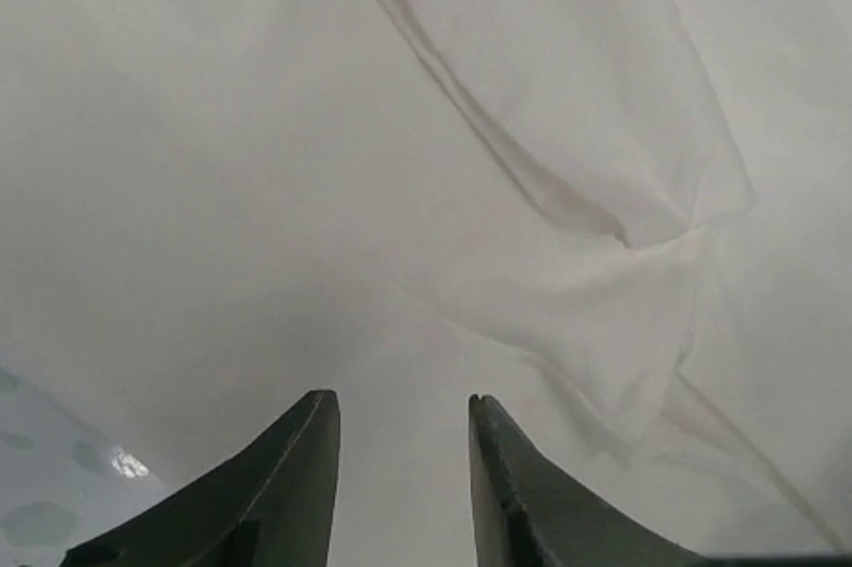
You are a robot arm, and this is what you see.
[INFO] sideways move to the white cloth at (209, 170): left: 4.9 cm
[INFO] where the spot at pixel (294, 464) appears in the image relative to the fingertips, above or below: below
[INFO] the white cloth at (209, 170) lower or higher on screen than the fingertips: higher
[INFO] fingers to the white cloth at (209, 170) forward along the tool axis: 6.0 cm
